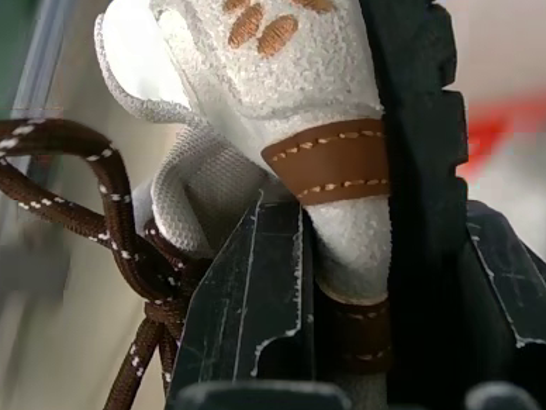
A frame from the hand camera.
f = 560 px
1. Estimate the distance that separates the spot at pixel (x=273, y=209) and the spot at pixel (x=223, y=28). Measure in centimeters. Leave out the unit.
2.6
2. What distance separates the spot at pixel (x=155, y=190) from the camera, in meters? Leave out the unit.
0.094
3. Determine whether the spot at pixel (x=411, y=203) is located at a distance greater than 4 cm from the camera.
yes
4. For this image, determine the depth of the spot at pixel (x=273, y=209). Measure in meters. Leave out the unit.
0.081
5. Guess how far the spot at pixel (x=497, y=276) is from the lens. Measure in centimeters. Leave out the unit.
6.7
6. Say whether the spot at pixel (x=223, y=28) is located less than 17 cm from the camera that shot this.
yes
